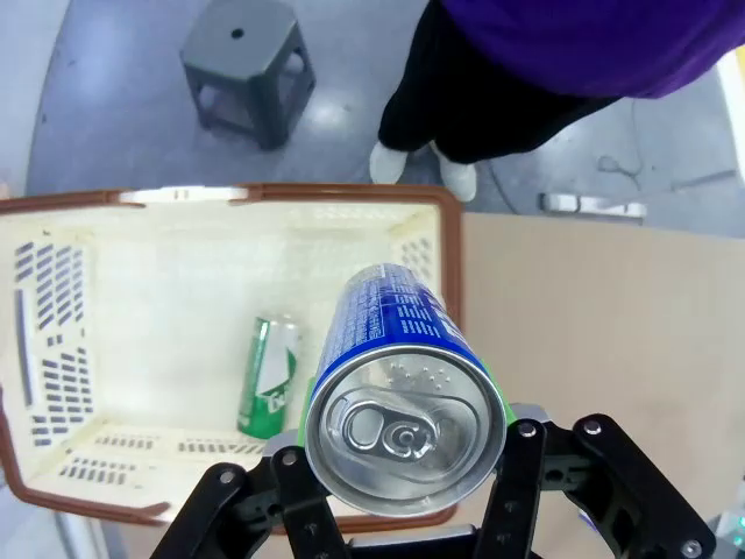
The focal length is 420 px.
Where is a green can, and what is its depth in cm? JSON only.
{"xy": [270, 375], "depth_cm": 41.6}
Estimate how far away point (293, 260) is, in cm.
46.4
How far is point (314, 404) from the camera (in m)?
0.097
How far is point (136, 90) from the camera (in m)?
1.234
